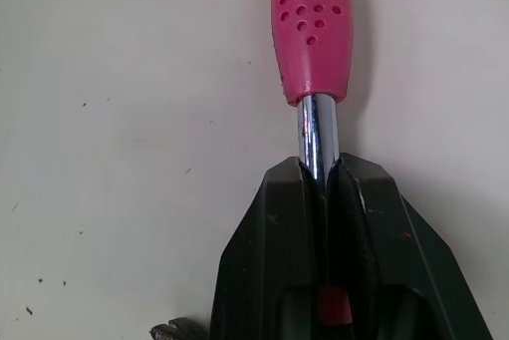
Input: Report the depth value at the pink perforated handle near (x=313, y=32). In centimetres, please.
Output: Depth: 9.9 centimetres.
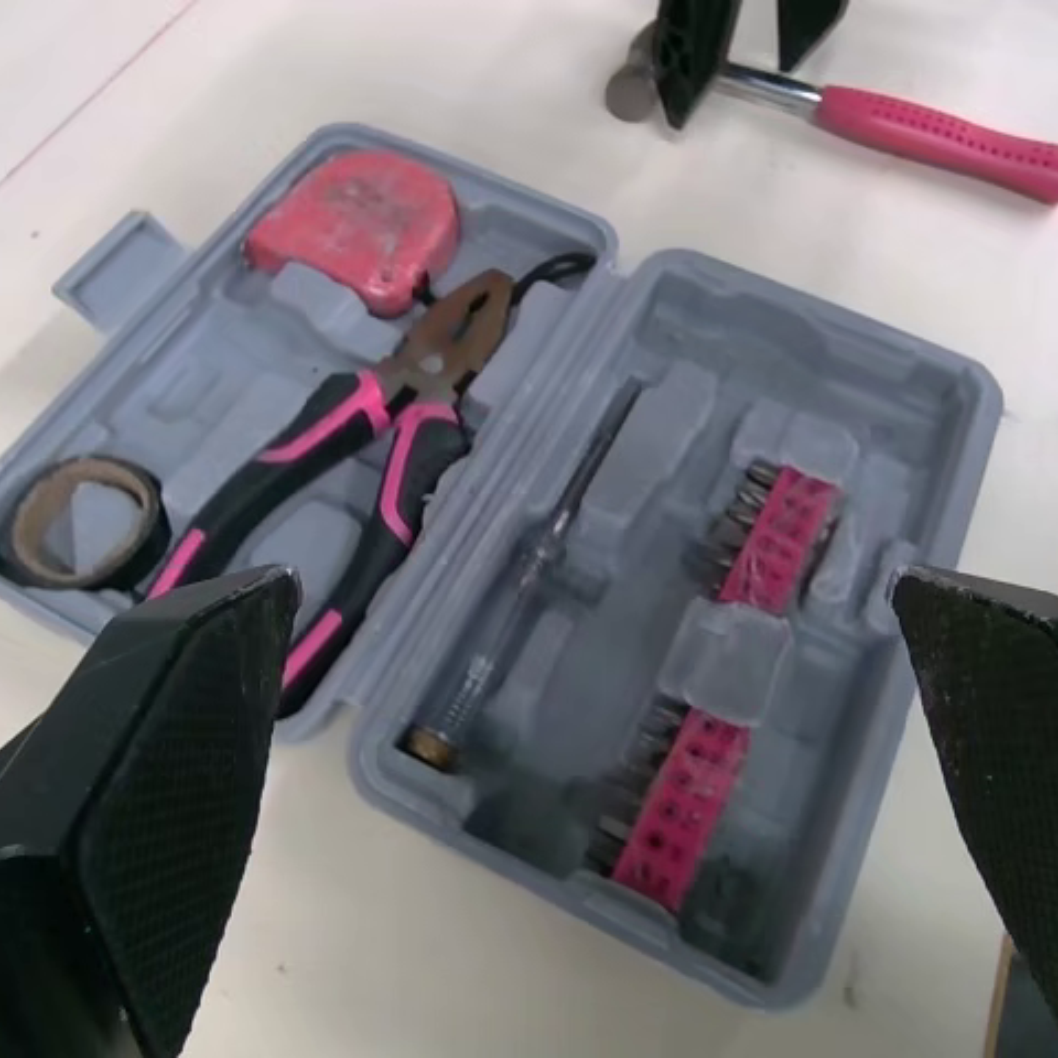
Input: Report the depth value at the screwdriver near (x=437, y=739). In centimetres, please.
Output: Depth: 21.5 centimetres.
